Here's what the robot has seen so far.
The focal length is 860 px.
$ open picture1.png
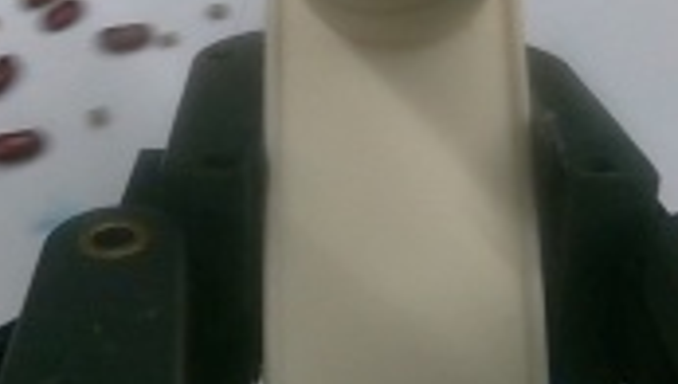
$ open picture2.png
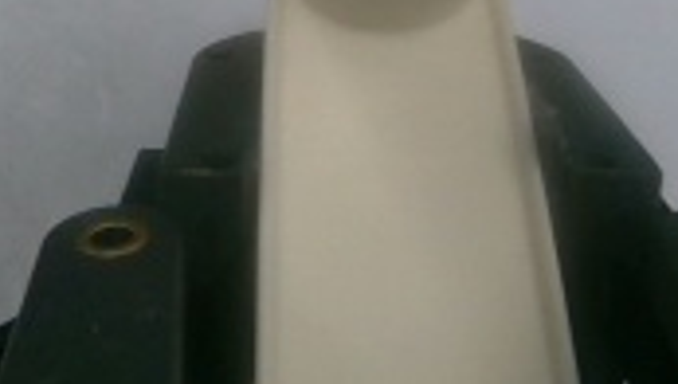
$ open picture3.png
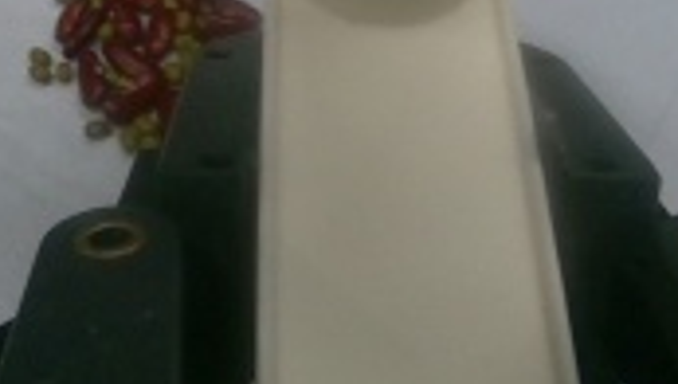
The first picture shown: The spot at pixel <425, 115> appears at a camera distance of 9.1 cm.
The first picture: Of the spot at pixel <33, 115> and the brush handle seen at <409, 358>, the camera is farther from the spot at pixel <33, 115>.
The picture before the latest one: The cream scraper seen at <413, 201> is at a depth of 8.4 cm.
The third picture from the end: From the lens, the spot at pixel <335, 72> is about 9.2 cm away.
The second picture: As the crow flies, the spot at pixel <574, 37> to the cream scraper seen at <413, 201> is 15.8 cm.
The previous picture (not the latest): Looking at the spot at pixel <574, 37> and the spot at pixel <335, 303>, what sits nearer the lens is the spot at pixel <335, 303>.
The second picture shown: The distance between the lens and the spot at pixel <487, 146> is 8.8 cm.
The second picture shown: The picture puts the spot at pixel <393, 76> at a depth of 9.3 cm.
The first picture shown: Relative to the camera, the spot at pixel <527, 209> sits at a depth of 8.8 cm.
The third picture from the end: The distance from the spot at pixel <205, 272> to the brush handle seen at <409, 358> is 2.1 cm.
